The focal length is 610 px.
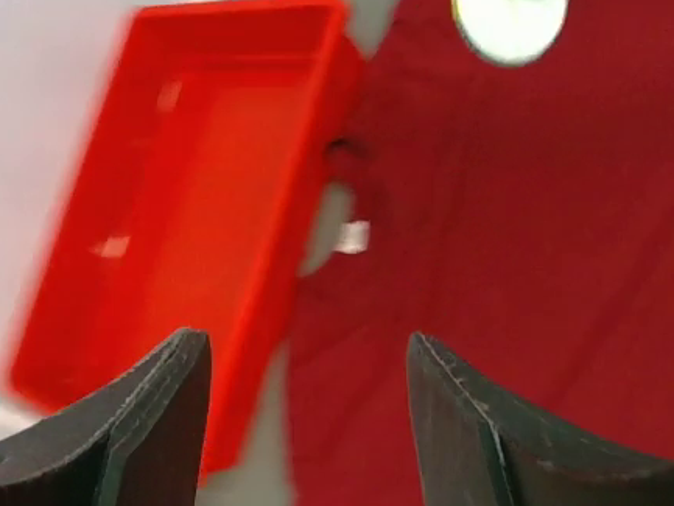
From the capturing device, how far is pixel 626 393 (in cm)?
40.0

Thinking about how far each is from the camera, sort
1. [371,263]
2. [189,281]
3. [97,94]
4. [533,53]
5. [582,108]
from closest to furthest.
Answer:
[533,53], [582,108], [371,263], [189,281], [97,94]

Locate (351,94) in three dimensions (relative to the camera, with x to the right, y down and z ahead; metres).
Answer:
(0.013, -0.146, 0.568)

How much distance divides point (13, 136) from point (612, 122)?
0.55 meters

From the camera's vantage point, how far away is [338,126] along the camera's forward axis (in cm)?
55.5

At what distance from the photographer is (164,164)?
691mm

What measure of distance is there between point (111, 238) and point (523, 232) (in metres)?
0.46

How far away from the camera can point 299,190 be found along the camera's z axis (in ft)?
1.72

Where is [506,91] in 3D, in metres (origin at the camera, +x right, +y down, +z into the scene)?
(0.137, -0.131, 0.501)

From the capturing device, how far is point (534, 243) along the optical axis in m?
0.46

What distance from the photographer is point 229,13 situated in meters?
0.59

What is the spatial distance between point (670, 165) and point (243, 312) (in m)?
0.33

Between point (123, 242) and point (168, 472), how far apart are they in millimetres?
627

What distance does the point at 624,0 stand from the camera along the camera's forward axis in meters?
0.47

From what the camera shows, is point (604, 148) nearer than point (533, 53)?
No

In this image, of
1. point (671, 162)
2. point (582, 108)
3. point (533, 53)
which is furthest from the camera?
point (582, 108)

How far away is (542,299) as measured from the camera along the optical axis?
0.44 meters

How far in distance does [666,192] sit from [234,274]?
37.4 centimetres

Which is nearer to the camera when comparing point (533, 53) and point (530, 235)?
point (533, 53)

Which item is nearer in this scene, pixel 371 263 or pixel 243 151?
pixel 371 263

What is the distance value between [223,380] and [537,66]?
13.90 inches

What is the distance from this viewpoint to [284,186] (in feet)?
1.63

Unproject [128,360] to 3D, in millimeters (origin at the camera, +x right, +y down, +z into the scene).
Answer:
(-221, 114, 639)
